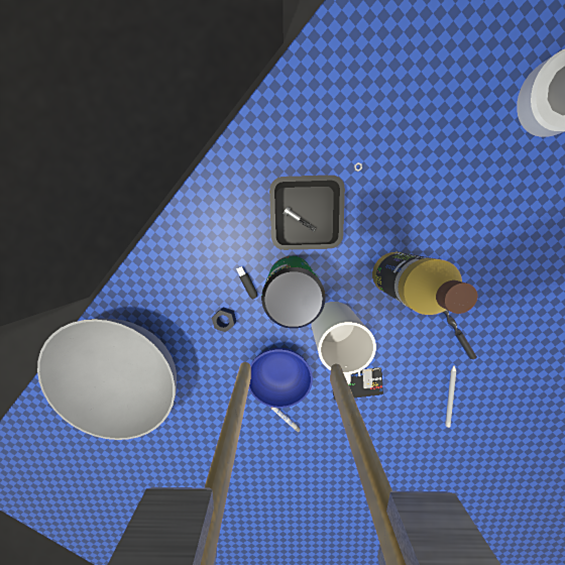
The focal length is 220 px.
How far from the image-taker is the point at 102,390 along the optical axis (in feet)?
1.229

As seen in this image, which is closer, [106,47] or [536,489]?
[106,47]

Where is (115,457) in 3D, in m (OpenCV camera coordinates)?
(-0.319, 0.335, 0.428)

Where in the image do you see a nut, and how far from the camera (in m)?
(221, 324), 0.356 m

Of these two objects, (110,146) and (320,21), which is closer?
(320,21)

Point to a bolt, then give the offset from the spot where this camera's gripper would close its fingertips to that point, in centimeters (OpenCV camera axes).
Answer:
(298, 218), offset (1.8, -13.4, 20.2)

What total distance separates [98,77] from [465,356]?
2.737 feet

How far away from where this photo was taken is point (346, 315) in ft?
0.968

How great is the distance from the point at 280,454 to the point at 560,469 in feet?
1.719

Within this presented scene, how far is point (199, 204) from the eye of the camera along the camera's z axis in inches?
12.76

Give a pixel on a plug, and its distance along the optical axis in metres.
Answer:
(247, 284), 0.337 metres

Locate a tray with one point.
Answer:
(312, 208)

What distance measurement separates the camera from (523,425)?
1.307 ft

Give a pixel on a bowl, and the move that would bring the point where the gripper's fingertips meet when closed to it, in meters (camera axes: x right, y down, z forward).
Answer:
(279, 377), offset (-0.008, 0.118, 0.268)

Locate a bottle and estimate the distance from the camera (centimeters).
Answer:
(424,284), 23.4 centimeters

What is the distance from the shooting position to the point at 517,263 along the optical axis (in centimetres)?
33.6

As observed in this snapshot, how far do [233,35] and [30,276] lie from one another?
2.920ft

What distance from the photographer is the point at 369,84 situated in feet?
0.947

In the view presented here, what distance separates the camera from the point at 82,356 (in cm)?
35.8

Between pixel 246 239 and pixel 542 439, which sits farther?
pixel 542 439

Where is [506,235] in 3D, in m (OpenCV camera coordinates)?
(0.329, -0.069, 0.327)

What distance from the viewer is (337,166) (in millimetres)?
311

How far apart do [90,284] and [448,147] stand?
4.053 feet
